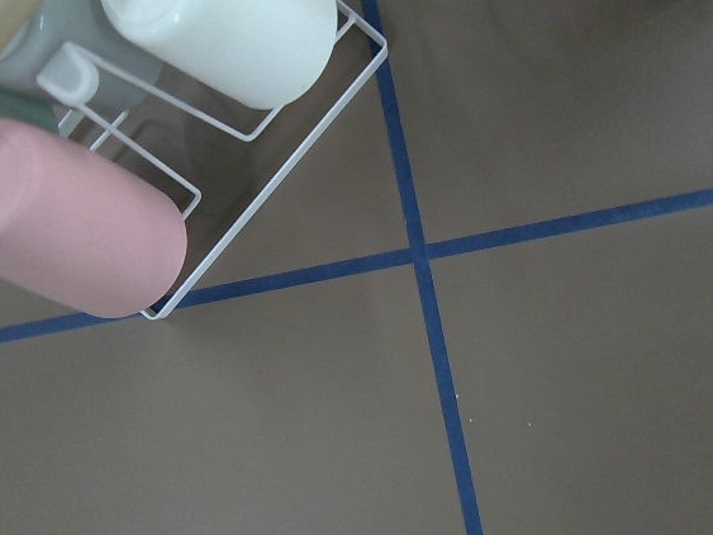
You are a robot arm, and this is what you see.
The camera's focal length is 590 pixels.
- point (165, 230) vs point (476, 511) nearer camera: point (165, 230)
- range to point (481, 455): 35.4 centimeters
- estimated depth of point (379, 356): 36.1 centimeters
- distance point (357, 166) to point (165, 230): 12.6 centimeters
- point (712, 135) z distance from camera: 34.5 centimeters
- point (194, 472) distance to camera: 37.0 centimeters
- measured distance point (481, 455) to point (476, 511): 3.4 centimeters
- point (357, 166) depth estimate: 36.4 centimeters
